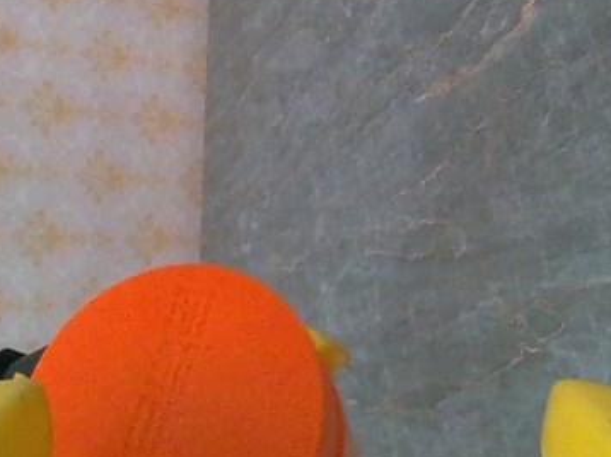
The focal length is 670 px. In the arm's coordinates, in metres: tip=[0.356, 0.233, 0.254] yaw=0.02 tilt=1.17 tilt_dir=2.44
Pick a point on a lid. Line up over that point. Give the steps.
Lid: pixel (190, 413)
Where the gripper would land: right of the picture
Offset right in the picture ~ -0.017 m
Offset up in the picture ~ -0.002 m
Picture right, in the arm's axes = (cos(yaw), sin(yaw)) = (cos(0.02), sin(0.02)) = (1.000, 0.020)
Picture up, in the arm's axes = (-sin(yaw), cos(yaw)) = (-0.020, 1.000)
Move = offset right * picture right + offset up * picture up = -0.017 * (1.000, 0.020) + (-0.002) * (-0.020, 1.000) = (-0.017, -0.002) m
Goal = tip + move = (0.356, 0.233) + (-0.017, -0.002) = (0.339, 0.231) m
Distance to move = sqrt((-0.017)**2 + (-0.002)**2) = 0.017 m
Lined up already (within 0.02 m)? 0.017 < 0.02, so yes
